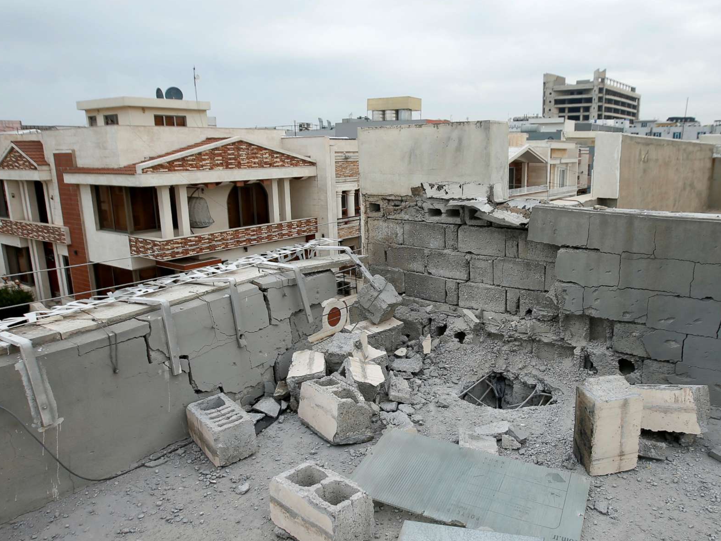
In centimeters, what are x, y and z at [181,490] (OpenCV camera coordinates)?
(-126, 158, 404)

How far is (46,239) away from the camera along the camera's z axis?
2046cm

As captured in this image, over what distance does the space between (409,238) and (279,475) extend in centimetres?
355

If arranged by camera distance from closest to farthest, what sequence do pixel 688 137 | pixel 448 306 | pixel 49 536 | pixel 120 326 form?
pixel 49 536 < pixel 120 326 < pixel 448 306 < pixel 688 137

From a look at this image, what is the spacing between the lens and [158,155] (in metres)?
17.0

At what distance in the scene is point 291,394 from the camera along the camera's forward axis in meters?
5.05

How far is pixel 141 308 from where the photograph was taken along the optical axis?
458 cm

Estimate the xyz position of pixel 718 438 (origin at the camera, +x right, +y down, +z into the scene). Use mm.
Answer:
(2904, 1369, 3997)

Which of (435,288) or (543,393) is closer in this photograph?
(543,393)

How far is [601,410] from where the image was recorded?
11.9ft

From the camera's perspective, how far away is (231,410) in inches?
180

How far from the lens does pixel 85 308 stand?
4536mm

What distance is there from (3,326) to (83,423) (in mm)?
881

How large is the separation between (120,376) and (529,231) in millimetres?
3820

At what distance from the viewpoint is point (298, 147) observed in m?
20.9

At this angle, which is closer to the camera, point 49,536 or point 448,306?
point 49,536

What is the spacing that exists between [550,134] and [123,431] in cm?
3619

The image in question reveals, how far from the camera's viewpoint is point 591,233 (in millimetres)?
4889

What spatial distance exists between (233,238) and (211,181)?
1.91 metres

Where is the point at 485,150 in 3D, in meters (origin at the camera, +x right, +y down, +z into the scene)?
(1.43, -1.34, 5.91)

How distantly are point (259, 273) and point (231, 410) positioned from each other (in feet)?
4.97

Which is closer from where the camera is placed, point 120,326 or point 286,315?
point 120,326

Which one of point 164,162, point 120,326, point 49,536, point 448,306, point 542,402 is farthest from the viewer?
point 164,162
